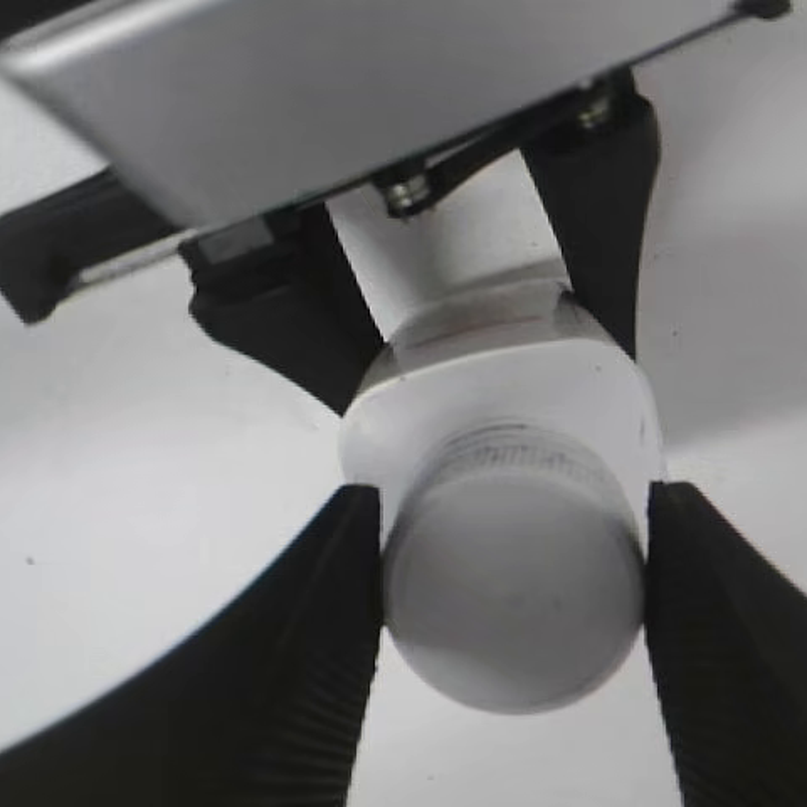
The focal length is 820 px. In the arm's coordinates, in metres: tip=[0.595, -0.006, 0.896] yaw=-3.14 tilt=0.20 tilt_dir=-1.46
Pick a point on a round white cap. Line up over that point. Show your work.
Round white cap: pixel (508, 589)
Going straight down, the gripper lands at: (517, 545)
Offset right in the picture ≈ -0.001 m
Offset up in the picture ≈ -0.003 m
Picture right, in the arm's axes = (cos(yaw), sin(yaw)) = (cos(-3.14), sin(-3.14)) = (-1.000, -0.002)
Picture up, in the arm's axes = (-sin(yaw), cos(yaw)) = (0.002, -1.000)
Move = offset right · picture right + offset up · picture up = -0.001 · (-1.000, -0.002) + (-0.003) · (0.002, -1.000) = (0.001, 0.003) m
New position = tip + move = (0.595, -0.006) + (0.001, 0.003) = (0.596, -0.003) m
Distance to move = √(0.001² + 0.003²) = 0.003 m
Already lined up (within 0.02 m)? 0.003 < 0.02, so yes
